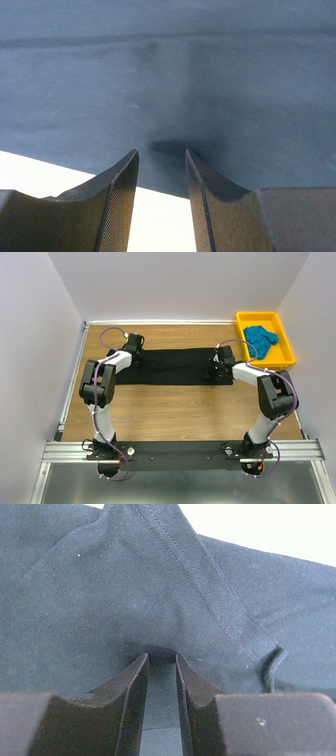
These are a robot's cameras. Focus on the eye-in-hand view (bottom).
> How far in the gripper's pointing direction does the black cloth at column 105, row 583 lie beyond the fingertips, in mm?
27 millimeters
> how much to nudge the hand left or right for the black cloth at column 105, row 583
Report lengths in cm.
Left: 3.5 centimeters
